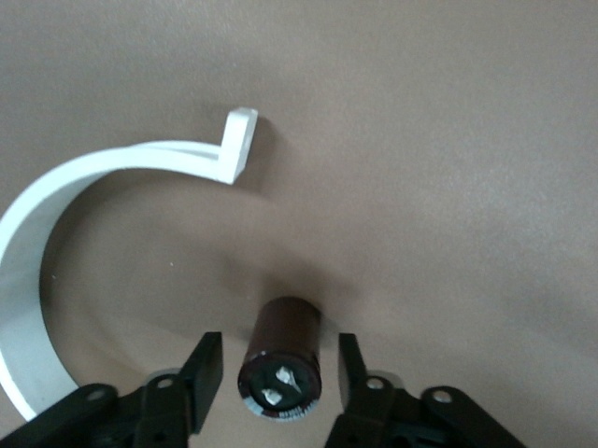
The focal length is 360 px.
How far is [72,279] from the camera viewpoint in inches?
6.59

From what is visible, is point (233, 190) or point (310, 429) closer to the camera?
point (233, 190)

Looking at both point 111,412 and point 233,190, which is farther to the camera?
point 233,190

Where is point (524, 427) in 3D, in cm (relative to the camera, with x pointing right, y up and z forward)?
(10.9, -9.8, 17.6)

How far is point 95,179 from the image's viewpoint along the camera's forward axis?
0.153 meters

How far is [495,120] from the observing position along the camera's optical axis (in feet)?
0.468

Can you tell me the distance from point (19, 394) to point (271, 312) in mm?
116

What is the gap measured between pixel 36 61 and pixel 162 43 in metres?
0.053

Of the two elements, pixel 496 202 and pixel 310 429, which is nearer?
pixel 496 202

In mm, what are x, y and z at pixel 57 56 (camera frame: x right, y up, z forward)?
(-99, 69, 145)

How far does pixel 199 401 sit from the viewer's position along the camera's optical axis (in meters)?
0.128

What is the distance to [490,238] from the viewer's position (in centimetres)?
15.4

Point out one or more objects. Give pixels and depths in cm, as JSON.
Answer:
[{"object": "capacitor", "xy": [282, 358], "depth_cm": 12.2}, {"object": "white curved clip", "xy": [25, 250], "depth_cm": 15.1}]

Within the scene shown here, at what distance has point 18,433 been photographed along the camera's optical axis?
92mm

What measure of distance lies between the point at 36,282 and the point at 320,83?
0.155 meters

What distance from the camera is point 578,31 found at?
5.26 inches

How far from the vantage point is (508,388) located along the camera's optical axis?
6.75 inches

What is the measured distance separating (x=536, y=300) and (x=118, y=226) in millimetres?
189
